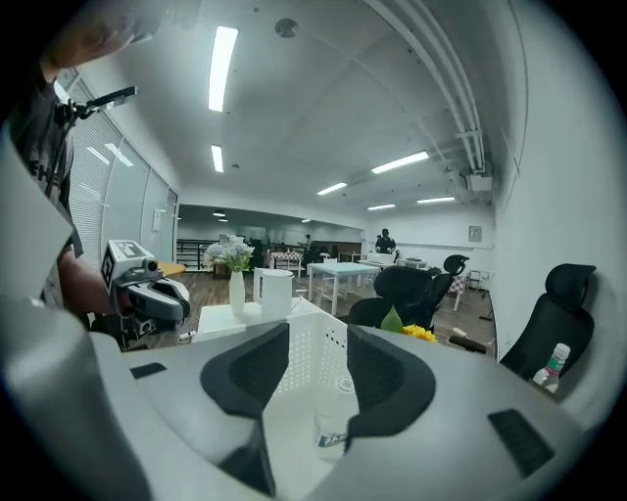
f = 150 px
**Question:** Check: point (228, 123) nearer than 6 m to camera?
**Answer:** Yes

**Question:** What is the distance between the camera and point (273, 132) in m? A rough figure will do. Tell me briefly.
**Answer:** Roughly 2.9 m.

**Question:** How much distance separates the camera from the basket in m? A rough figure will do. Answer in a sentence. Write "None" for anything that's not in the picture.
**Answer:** Its depth is about 0.3 m.

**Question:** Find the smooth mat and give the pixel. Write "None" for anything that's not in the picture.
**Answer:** None

